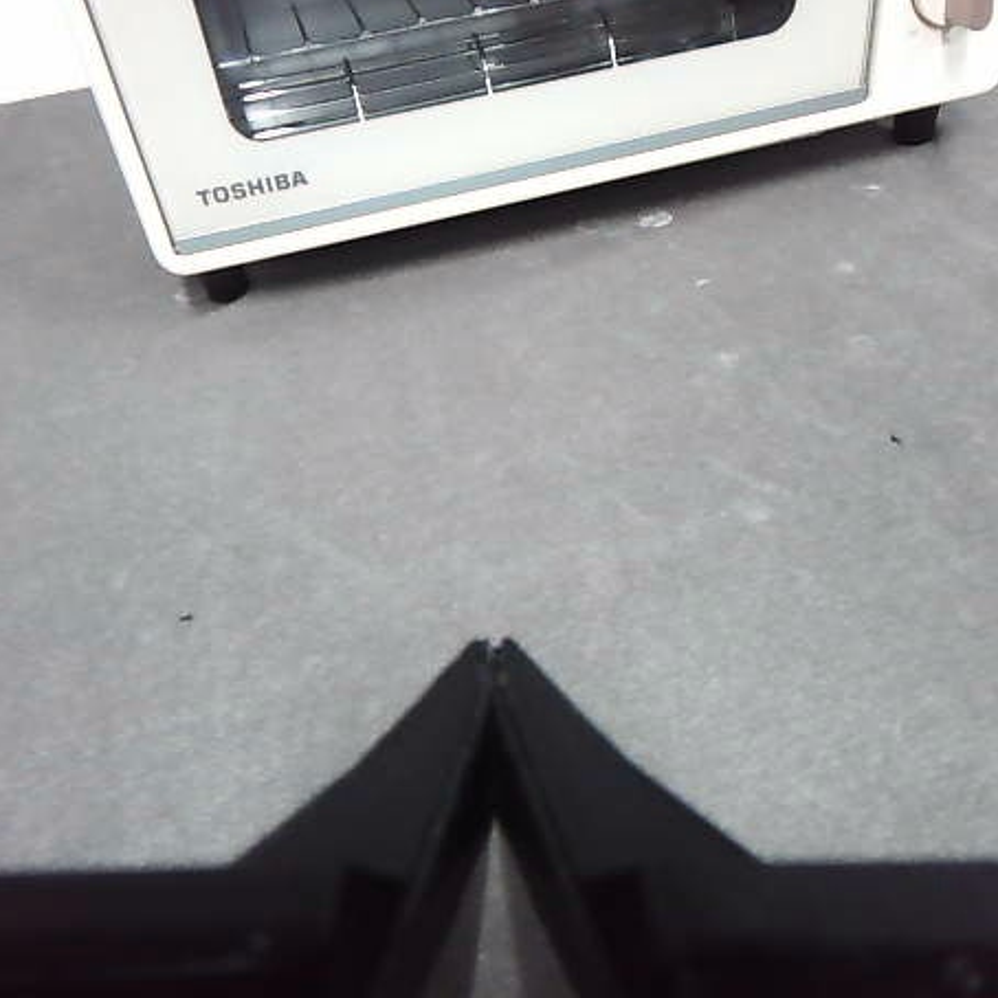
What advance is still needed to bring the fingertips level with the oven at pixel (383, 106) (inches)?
The oven at pixel (383, 106): 12 inches.
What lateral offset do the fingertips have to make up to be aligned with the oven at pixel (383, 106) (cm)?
For the oven at pixel (383, 106): 4 centimetres left.
